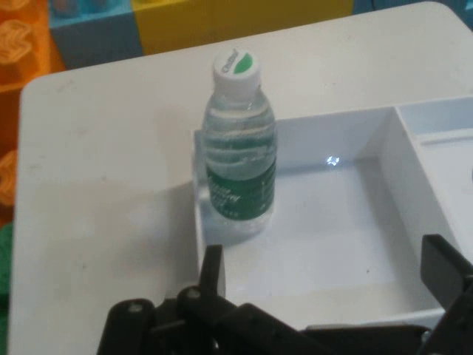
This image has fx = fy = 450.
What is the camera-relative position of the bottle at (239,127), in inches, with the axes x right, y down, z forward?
(0.1, -1.4, 12.7)

